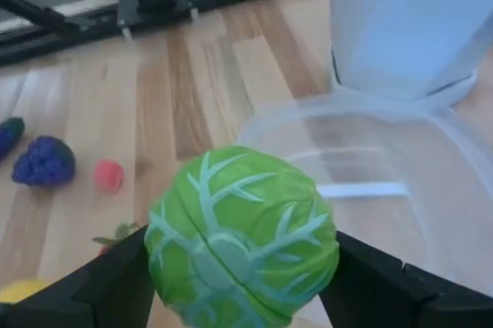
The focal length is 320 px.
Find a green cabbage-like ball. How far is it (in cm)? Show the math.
Position in the image: (239, 239)
Endpoints: (174, 310), (304, 174)
Span in pixels = sqrt((304 - 174)^2 + (310 - 174)^2) = 188 px
Actual span ≈ 4.8 cm
Depth = focal length * actual span / span in pixels = 320 * 4.8 / 188 = 8.2 cm
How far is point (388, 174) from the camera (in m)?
0.26
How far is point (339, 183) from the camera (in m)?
0.27
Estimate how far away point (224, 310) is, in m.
0.08
